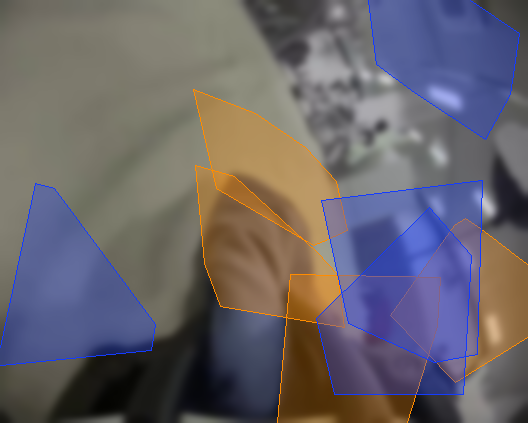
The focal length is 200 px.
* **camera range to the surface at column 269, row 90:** 416 mm
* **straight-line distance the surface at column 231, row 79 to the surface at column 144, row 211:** 229 mm
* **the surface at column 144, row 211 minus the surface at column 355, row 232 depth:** -1234 mm
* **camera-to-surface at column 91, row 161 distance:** 67 mm
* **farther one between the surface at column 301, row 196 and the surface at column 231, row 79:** the surface at column 301, row 196
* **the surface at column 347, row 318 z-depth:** 505 mm
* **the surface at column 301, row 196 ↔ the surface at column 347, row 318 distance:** 408 mm
